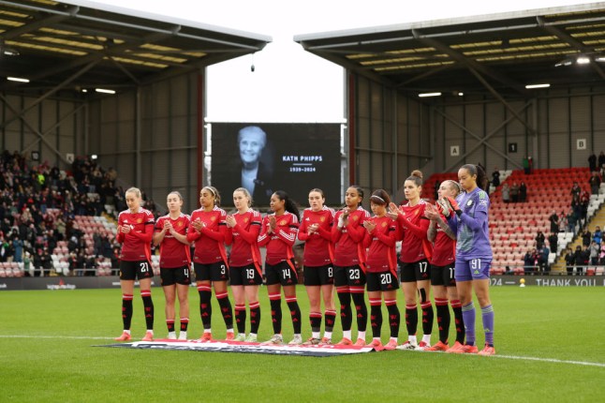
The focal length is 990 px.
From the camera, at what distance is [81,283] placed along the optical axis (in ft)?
130

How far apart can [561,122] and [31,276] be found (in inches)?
1119

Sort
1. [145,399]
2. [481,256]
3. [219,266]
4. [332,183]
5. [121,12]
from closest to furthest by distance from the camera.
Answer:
[145,399]
[481,256]
[219,266]
[121,12]
[332,183]

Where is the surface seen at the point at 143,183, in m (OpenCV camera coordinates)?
(-8.25, -0.95, 51.47)

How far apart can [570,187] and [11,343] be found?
1528 inches

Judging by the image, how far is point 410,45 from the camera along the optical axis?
146 ft

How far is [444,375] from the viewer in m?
10.2

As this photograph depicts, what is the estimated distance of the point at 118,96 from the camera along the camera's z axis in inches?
2046

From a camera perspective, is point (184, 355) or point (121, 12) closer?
point (184, 355)

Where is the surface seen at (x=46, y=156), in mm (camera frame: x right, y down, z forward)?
(-13307, -2360, 51469)

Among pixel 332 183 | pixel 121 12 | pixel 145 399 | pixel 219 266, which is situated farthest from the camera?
pixel 332 183

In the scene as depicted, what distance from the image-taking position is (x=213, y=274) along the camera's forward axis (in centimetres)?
1463

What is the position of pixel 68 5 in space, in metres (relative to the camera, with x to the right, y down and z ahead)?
(-8.59, -7.22, 36.44)

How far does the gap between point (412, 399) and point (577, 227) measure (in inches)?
1515

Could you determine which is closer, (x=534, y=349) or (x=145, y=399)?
(x=145, y=399)

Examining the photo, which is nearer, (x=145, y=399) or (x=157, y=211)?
(x=145, y=399)

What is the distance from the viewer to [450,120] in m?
54.5

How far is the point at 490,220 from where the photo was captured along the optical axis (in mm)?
48969

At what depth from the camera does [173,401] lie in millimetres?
8664

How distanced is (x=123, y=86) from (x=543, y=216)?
72.2ft

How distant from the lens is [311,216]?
13859 millimetres

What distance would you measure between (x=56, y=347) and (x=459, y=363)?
19.2 ft

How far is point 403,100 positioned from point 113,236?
1718cm
